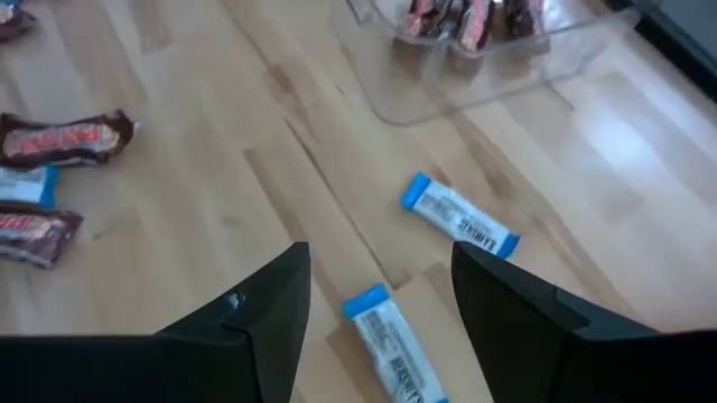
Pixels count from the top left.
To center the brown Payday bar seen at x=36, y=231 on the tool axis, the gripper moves 22 cm left and 5 cm down.
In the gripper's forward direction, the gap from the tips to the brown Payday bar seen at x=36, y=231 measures 12 cm.
